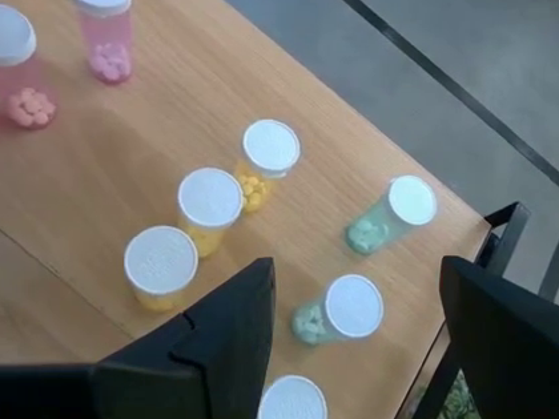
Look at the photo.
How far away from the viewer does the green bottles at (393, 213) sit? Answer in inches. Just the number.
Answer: 8
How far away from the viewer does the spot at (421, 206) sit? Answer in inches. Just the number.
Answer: 8
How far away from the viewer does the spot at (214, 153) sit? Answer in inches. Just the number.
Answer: 10
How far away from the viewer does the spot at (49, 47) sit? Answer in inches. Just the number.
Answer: 10
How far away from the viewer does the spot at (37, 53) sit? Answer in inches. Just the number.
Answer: 10
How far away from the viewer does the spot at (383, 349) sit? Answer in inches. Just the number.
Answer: 9
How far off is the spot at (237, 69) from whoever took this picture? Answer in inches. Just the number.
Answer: 11
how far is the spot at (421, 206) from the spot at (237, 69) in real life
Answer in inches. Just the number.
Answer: 6
